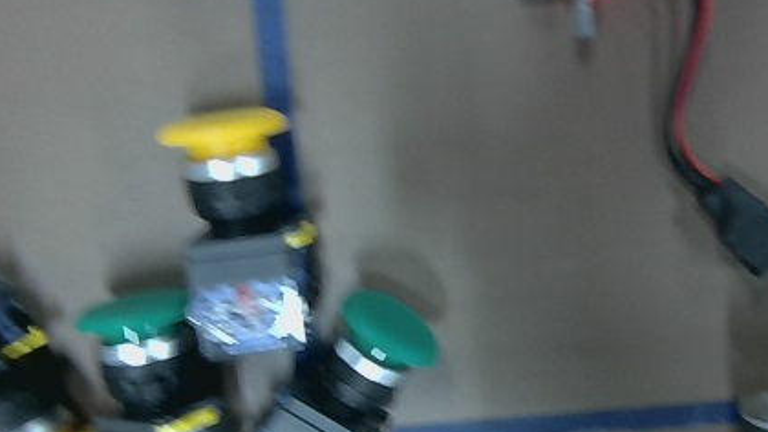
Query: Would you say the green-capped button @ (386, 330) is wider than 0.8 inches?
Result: yes
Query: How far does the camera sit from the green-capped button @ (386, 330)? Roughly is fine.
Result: The distance from the camera to the green-capped button @ (386, 330) is 28 centimeters.
